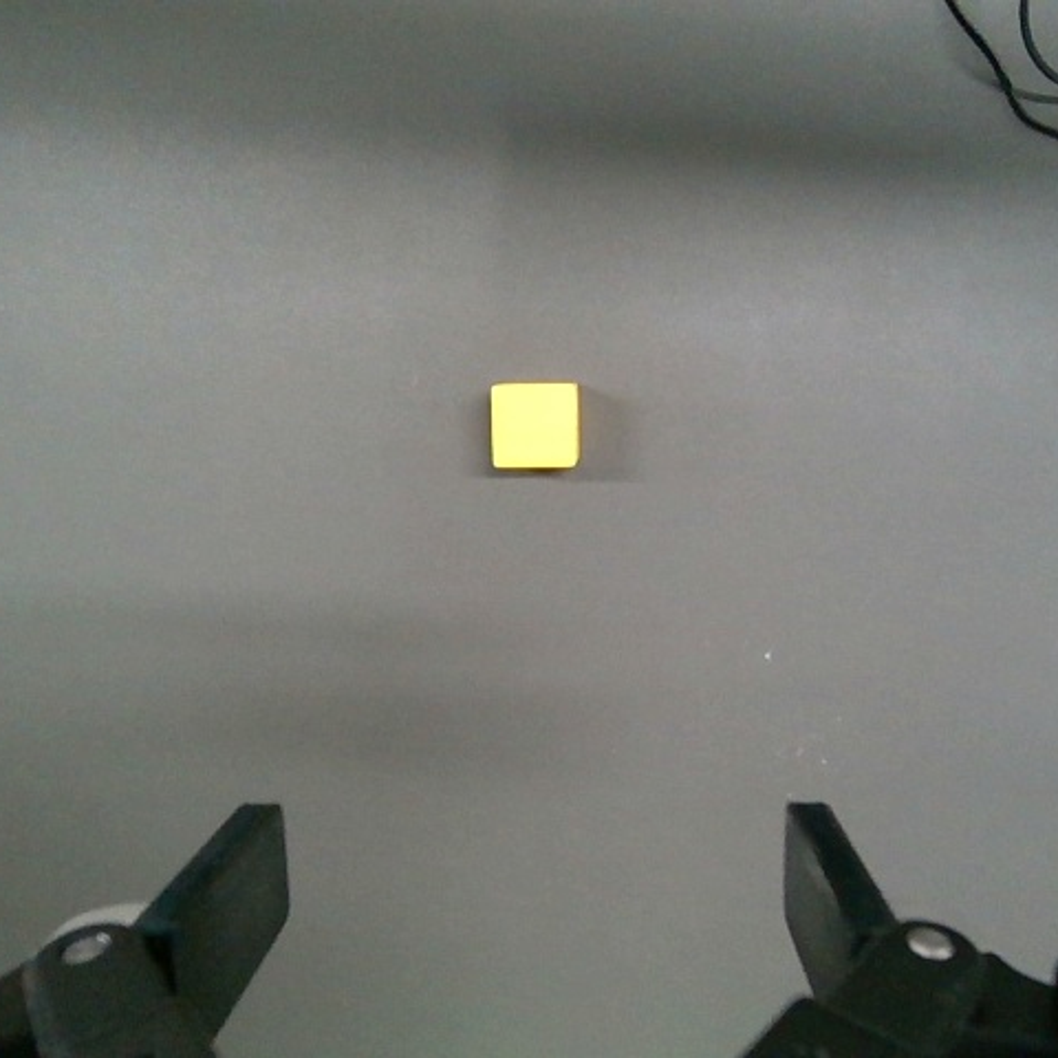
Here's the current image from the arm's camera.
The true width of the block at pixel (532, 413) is 5.1 centimeters.
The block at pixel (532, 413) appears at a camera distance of 50.7 centimeters.
